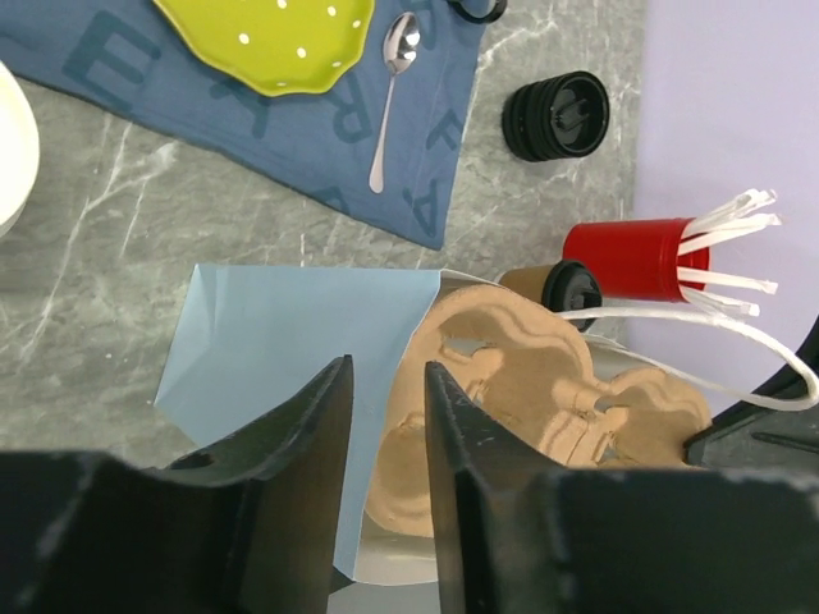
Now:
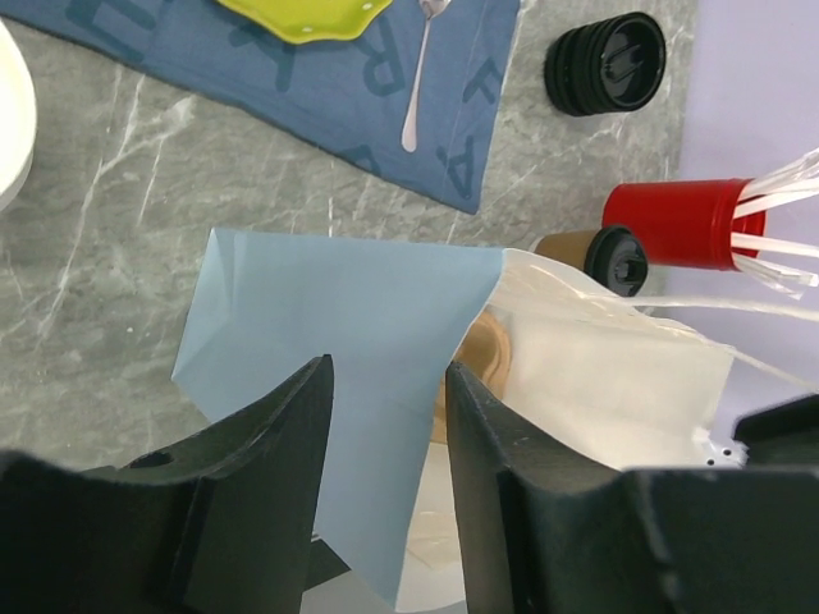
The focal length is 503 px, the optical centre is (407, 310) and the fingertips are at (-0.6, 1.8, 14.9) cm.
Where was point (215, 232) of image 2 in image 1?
[198, 266]
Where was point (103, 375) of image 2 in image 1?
[80, 399]
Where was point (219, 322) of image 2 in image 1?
[202, 349]
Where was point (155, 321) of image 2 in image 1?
[133, 348]
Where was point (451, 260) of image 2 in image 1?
[404, 280]
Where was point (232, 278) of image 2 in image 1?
[214, 308]
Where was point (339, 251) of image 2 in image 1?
[312, 278]
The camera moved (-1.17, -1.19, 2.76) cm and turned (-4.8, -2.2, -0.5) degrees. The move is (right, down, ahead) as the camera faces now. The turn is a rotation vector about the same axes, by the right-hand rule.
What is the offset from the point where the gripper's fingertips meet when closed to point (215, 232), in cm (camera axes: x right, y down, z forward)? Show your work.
Match in image 1: (198, 266)
Lens distortion: small, but the point shifts too little to triangulate reliably
Estimated depth ≈ 35.3 cm
Right of the camera = (x - centre x) × depth / focal length = (215 - 407) × 35.3 / 503 = -13.5 cm
Down from the camera = (y - centre y) × depth / focal length = (232 - 310) × 35.3 / 503 = -5.5 cm
From the fingertips = (right, down, depth) - fingertips = (-13.5, -5.5, 35.3) - (-0.6, 1.8, 14.9) = (-12.9, -7.3, 20.4) cm
Between the fingers? no
